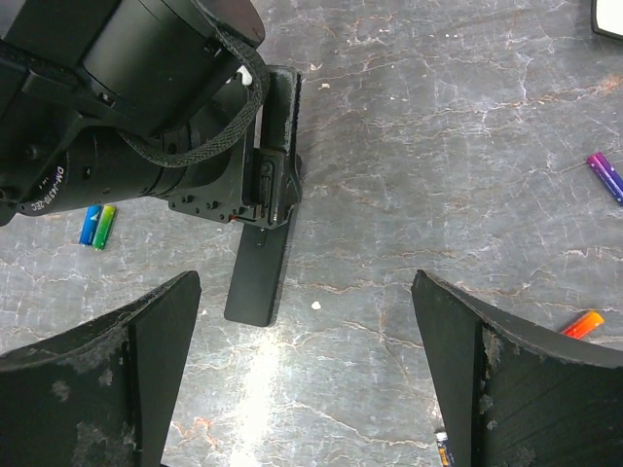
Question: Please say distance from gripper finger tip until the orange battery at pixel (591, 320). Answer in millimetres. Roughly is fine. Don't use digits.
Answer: two hundred twenty-three millimetres

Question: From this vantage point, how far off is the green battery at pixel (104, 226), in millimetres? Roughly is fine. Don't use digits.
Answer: three hundred sixty-five millimetres

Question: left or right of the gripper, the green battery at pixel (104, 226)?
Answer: left

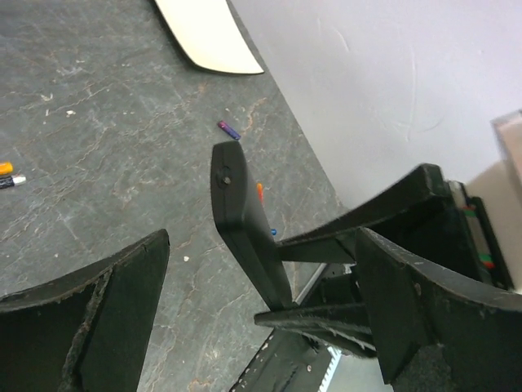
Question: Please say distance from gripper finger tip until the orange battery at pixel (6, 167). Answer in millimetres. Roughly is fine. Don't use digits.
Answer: two hundred fifty-one millimetres

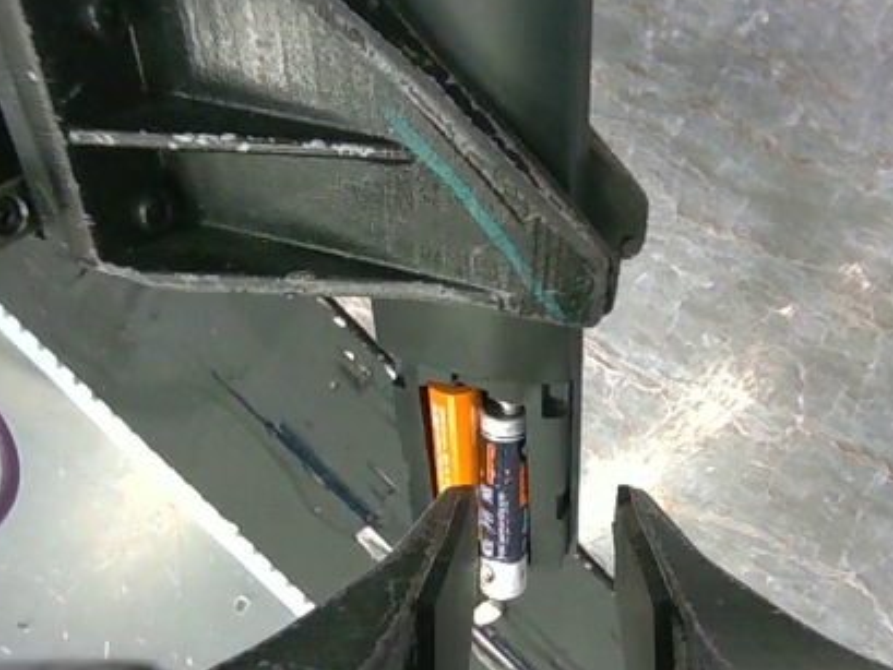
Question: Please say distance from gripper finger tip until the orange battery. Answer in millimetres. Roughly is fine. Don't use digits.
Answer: twenty-seven millimetres

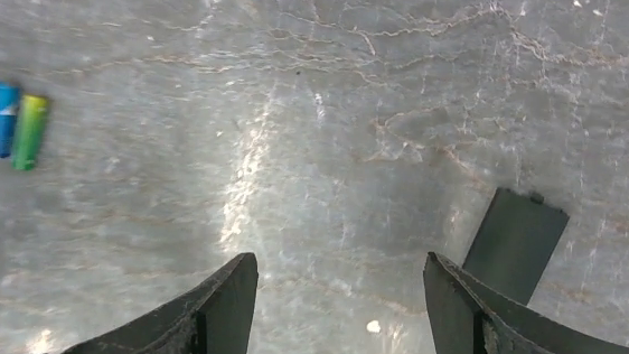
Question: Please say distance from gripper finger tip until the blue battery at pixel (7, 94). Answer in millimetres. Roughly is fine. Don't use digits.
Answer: two hundred twenty-two millimetres

